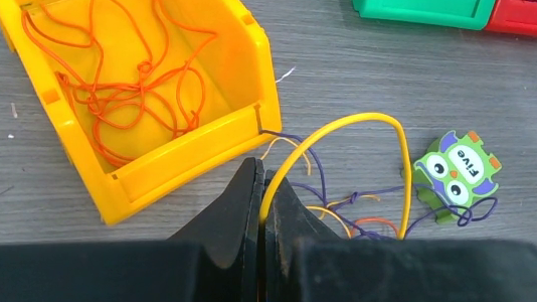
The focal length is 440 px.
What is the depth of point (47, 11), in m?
0.298
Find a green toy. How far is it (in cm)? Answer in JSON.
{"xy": [458, 168], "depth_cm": 32.0}
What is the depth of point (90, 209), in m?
0.258
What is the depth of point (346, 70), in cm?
35.5
